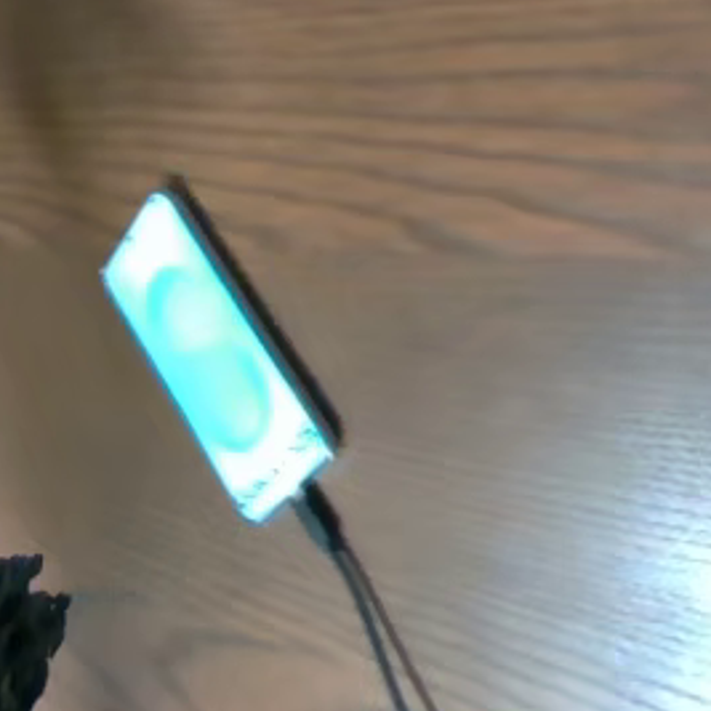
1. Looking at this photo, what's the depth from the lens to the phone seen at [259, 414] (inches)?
14.6 in
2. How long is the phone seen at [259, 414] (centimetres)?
14.6 cm
